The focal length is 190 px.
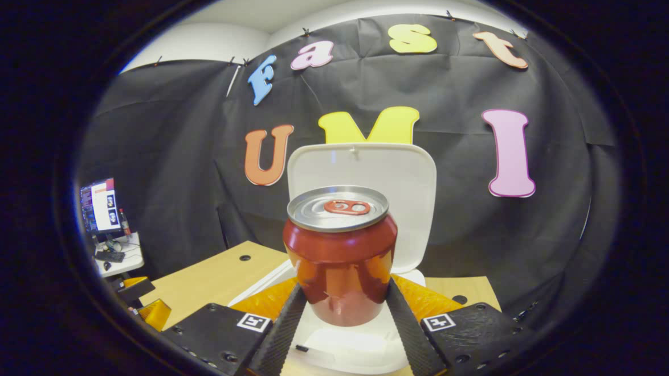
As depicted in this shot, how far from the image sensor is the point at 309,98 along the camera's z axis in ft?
2.112

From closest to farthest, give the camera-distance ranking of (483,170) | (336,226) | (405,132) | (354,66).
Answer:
1. (336,226)
2. (483,170)
3. (405,132)
4. (354,66)

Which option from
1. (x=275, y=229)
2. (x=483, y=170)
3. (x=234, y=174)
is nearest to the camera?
(x=483, y=170)

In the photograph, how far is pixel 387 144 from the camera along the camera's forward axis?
7.43 inches

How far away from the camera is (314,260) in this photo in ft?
0.256

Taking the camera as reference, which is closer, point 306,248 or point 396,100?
point 306,248

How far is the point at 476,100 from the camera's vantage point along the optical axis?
0.356 metres

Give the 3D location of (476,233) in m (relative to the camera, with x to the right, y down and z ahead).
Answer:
(0.419, 0.148, 0.398)

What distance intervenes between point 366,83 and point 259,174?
24.43 inches

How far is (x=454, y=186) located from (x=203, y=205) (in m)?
1.216

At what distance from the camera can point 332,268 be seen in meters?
0.077

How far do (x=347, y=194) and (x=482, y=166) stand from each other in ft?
1.578

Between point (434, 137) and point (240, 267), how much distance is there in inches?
34.96

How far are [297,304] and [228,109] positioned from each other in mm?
1210

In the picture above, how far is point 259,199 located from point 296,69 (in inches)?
28.49

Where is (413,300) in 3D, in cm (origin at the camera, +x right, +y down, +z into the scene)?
(4.8, 7.8, 8.3)

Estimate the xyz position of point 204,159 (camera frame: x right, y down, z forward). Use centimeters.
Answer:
(-78.2, -20.5, 87.0)

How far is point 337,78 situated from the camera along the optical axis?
1.905ft

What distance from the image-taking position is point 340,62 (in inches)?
22.35

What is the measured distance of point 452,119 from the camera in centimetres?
41.3

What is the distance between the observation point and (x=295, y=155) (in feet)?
0.759

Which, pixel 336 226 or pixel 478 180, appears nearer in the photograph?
pixel 336 226

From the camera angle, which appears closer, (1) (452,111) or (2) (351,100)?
(1) (452,111)
